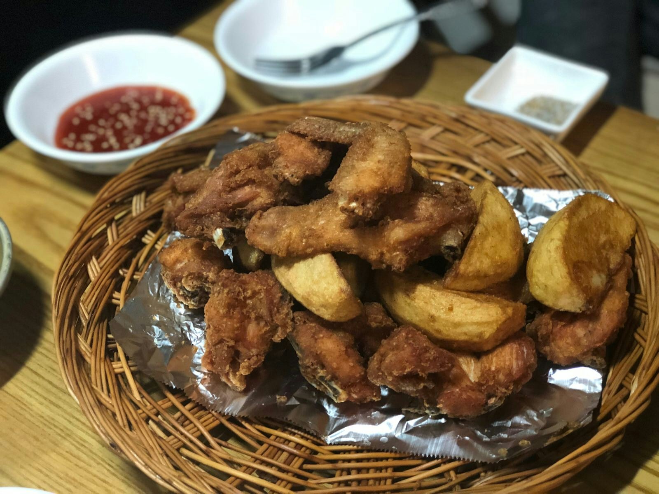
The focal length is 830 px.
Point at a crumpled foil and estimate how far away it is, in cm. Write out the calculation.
Pixel: (347, 422)
Edges: (118, 343), (596, 402)
Span in the image = sqrt((596 - 118)^2 + (402 - 343)^2) = 482 px
Real span ≈ 22.8 cm
Distance = focal length * real span / span in the image = 830 * 22.8 / 482 = 39.3 cm
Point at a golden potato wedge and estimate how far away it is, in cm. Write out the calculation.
Pixel: (449, 311)
Edges: (376, 287), (517, 331)
Span in the image = sqrt((517 - 376)^2 + (331 - 287)^2) = 148 px
Real span ≈ 6.5 cm
Distance = focal length * real span / span in the image = 830 * 6.5 / 148 = 36.5 cm
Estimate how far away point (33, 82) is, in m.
0.551
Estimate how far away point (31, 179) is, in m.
0.530
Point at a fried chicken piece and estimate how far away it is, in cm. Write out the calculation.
Pixel: (374, 240)
Edges: (247, 236), (474, 220)
Span in the image = sqrt((474 - 247)^2 + (236 - 220)^2) = 228 px
Real span ≈ 10.0 cm
Distance = focal length * real span / span in the image = 830 * 10.0 / 228 = 36.4 cm
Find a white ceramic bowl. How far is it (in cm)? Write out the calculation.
Pixel: (107, 73)
Edges: (5, 115), (218, 63)
Span in the image = sqrt((218 - 5)^2 + (115 - 63)^2) = 219 px
Real span ≈ 15.3 cm
Distance = focal length * real span / span in the image = 830 * 15.3 / 219 = 58.0 cm
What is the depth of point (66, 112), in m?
0.559
